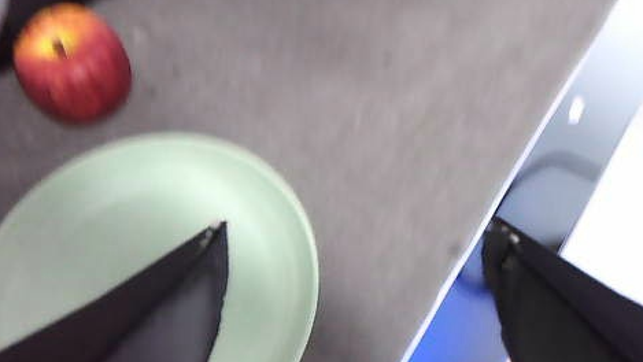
Input: Which direction, left or right, would a camera pan that heads toward the plate at column 115, row 217?
Output: left
Input: Does the left half of the photo contain more or less of the apple than the right half?
Output: more
Input: Suppose the image were accidentally flipped left-to-right. On which side of centre would the plate at column 115, row 217 then be, left or right?
Output: right
Input: If the apple slid sideways at a constant speed, which way, left or right, would get it out of the photo sooner?
Output: left
